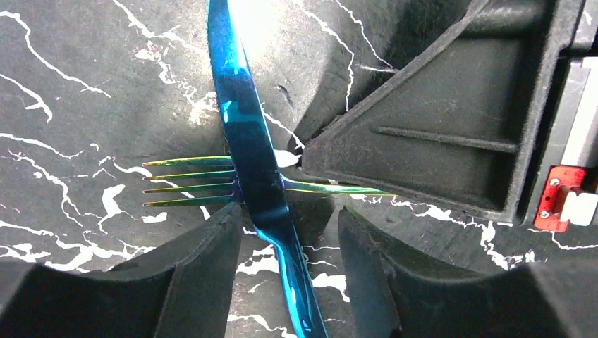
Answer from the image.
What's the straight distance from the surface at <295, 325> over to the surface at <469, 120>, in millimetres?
~138 mm
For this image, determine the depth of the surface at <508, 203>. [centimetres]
~9.2 cm
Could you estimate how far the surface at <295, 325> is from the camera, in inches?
~6.7 in
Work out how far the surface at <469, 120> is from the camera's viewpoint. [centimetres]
~10.4 cm
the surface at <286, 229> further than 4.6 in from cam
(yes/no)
yes
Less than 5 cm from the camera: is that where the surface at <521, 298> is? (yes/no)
yes
